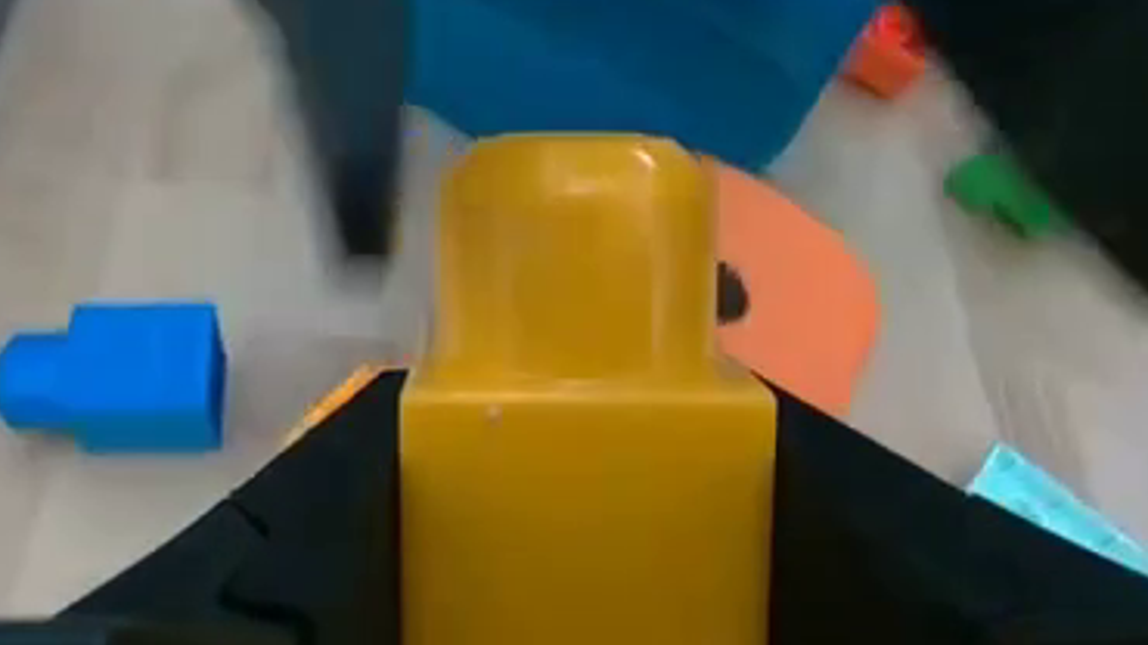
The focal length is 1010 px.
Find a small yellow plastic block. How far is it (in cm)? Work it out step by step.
Position in the image: (587, 432)
Edges: (401, 455), (771, 455)
Size in pixels = 771 − 401 = 370 px
True size ≈ 3.1 cm
Depth = focal length × true size ÷ size in pixels = 1010 × 3.1 ÷ 370 = 8.5 cm
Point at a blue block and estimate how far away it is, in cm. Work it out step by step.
Position in the image: (113, 382)
Edges: (108, 305), (108, 451)
Size in pixels = 451 − 305 = 146 px
True size ≈ 4.0 cm
Depth = focal length × true size ÷ size in pixels = 1010 × 4.0 ÷ 146 = 27.7 cm
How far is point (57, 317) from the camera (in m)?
0.303
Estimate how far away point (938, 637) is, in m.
0.061
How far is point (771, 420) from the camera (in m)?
0.083
